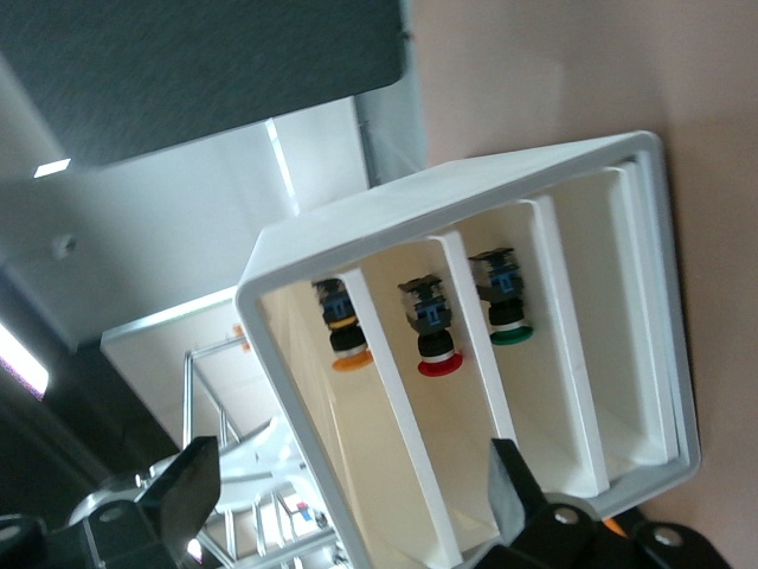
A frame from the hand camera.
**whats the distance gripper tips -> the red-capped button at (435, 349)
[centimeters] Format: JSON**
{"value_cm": 21.6}

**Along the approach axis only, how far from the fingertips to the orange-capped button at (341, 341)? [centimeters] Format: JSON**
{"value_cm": 19.9}

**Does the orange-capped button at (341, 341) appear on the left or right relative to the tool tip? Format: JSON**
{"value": "left"}

